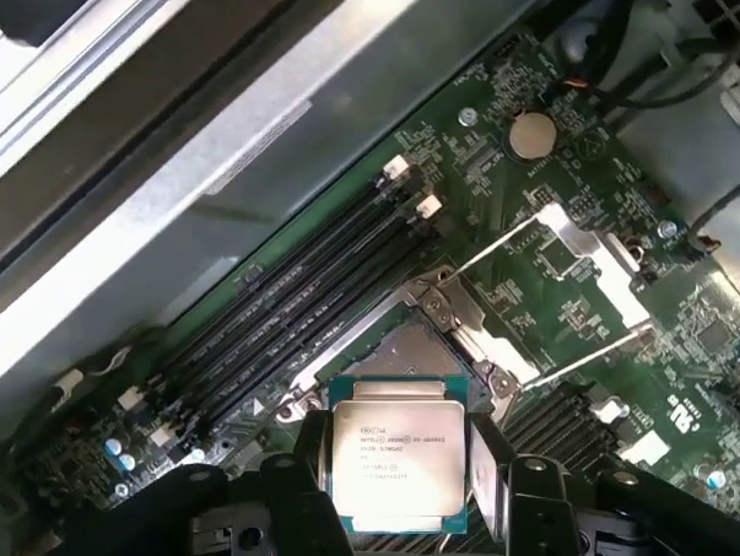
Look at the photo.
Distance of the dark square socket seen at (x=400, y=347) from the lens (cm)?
about 21.4 centimetres
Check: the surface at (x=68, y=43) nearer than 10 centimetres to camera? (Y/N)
N
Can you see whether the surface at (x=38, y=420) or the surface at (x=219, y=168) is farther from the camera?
the surface at (x=38, y=420)
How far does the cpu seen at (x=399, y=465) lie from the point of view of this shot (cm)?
about 15.4 centimetres
